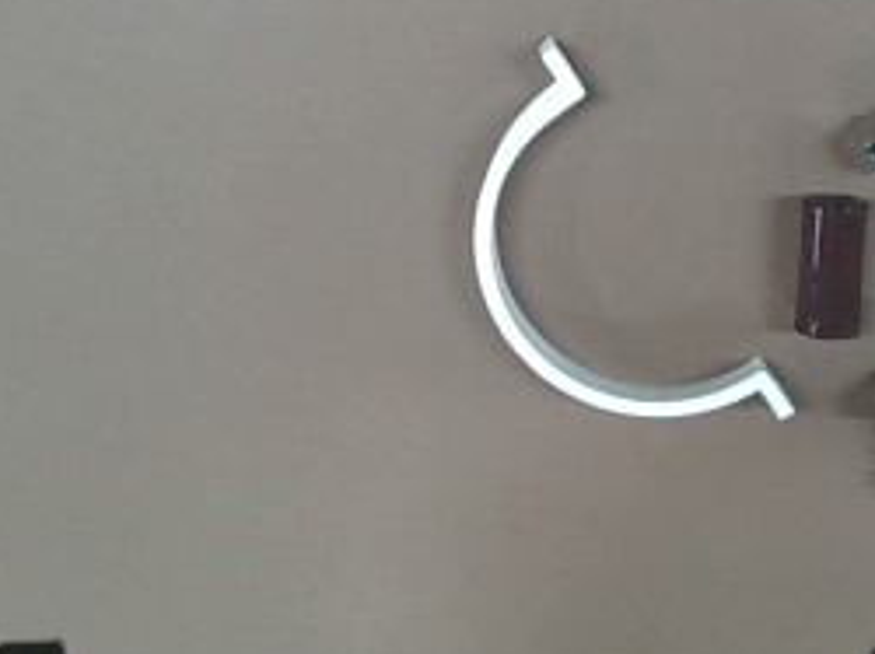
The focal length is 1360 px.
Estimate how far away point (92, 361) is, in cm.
64.2
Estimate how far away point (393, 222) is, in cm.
62.2
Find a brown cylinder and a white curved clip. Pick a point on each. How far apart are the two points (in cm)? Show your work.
Brown cylinder: at (834, 218), depth ≈ 59.1 cm
White curved clip: at (593, 389), depth ≈ 61.5 cm
Offset across the image ≈ 13.0 cm
Depth offset = 61.5 - 59.1 = 2.4 cm
Total distance = sqrt(offset across the image^2 + depth offset^2) = sqrt(13.0^2 + 2.4^2) = 13.2 cm
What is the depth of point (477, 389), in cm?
63.7
